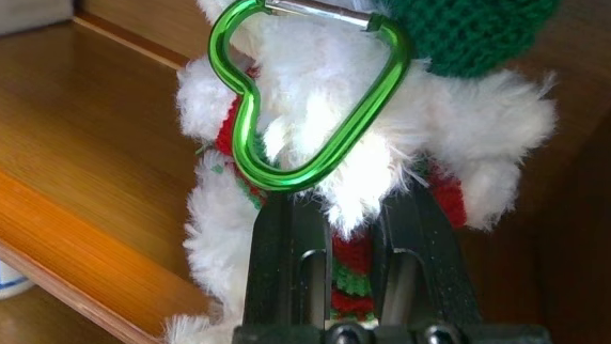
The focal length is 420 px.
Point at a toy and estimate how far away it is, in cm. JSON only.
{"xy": [464, 118], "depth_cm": 8.7}
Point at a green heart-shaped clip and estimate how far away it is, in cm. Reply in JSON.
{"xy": [268, 177], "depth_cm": 8.0}
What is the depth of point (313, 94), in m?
0.082
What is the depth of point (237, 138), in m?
0.088
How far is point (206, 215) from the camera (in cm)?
12.0
